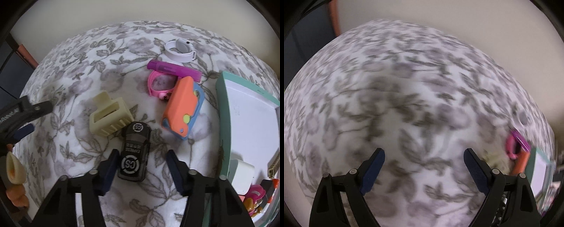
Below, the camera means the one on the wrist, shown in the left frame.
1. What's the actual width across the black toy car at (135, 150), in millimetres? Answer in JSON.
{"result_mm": 31}
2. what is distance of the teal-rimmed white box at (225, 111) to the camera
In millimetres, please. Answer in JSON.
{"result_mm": 106}
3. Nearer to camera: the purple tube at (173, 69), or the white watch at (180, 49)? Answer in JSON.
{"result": "purple tube"}
